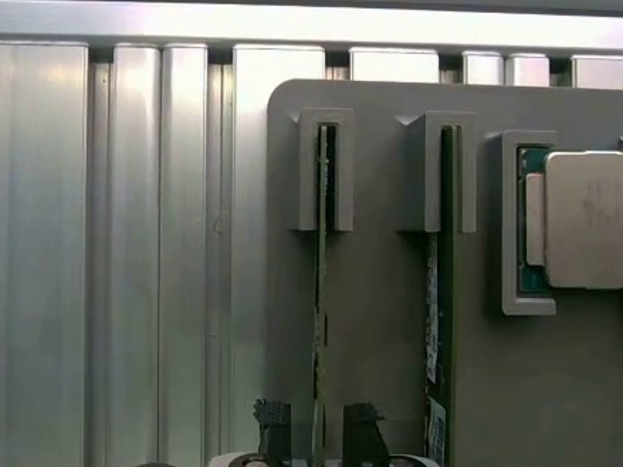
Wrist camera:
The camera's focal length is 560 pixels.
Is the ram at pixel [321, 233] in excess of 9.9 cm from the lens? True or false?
True.
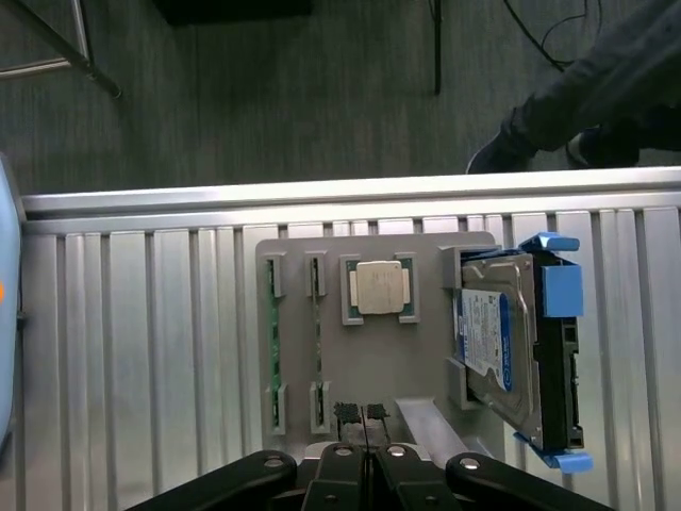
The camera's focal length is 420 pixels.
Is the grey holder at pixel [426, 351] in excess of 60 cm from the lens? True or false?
False.
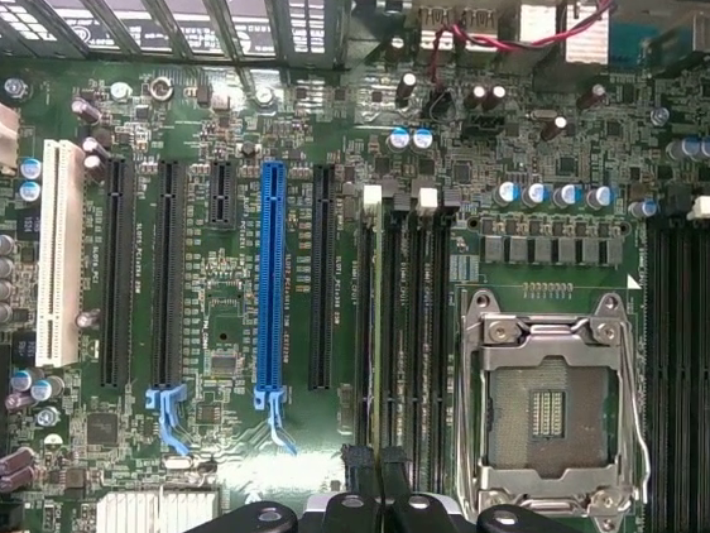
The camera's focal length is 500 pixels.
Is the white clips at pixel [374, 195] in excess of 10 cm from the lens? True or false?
True.
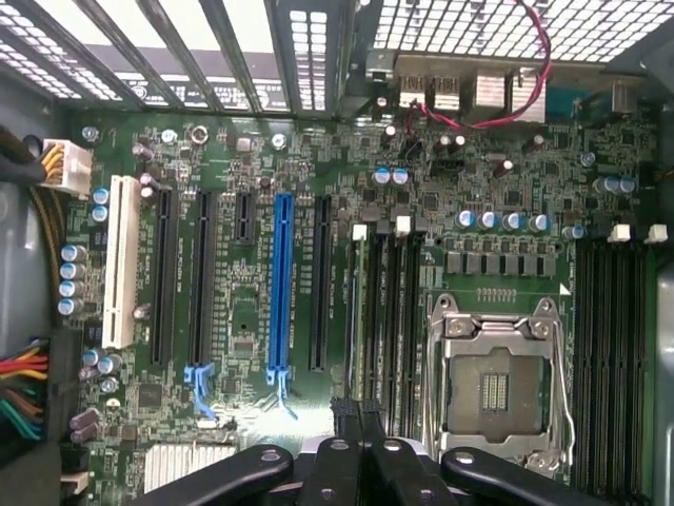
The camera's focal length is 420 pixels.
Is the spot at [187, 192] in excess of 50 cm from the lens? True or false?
False.
